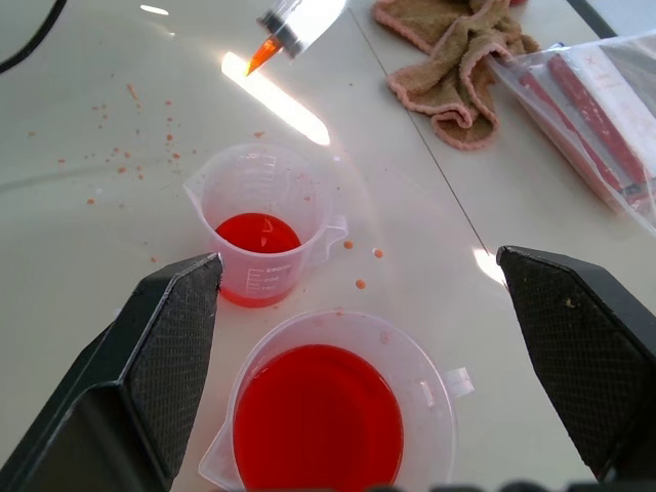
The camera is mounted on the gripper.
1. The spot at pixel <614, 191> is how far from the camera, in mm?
395mm
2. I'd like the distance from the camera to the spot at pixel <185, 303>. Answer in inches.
3.0in
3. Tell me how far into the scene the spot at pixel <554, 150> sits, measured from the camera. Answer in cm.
45.6cm
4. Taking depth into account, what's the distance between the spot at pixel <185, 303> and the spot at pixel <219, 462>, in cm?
10.1cm
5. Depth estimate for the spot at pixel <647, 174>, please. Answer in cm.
38.0cm
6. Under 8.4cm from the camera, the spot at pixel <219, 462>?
no
